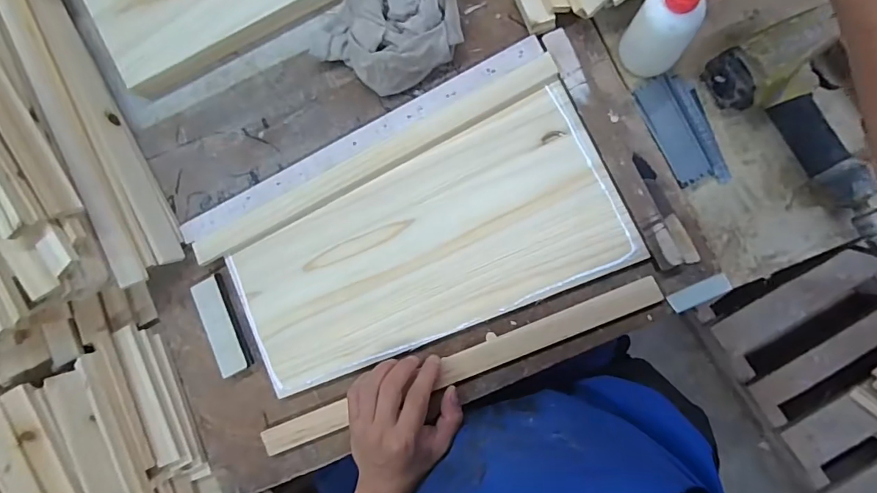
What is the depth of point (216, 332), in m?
0.502
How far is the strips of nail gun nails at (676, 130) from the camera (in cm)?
48.7
